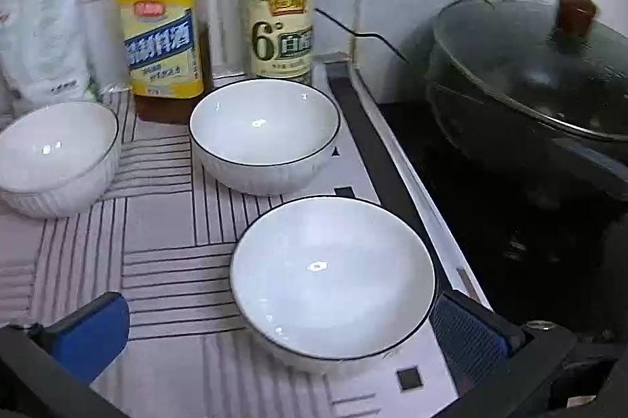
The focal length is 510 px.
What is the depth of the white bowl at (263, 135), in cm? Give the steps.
True size ≈ 12.2 cm
Edge pixels: (192, 137), (336, 137)
Size in pixels = 336 − 192 = 144 px
Depth = focal length × true size ÷ size in pixels = 510 × 12.2 ÷ 144 = 43.2 cm
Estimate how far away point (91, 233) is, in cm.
40.4
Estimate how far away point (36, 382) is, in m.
0.068
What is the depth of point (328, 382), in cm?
32.0
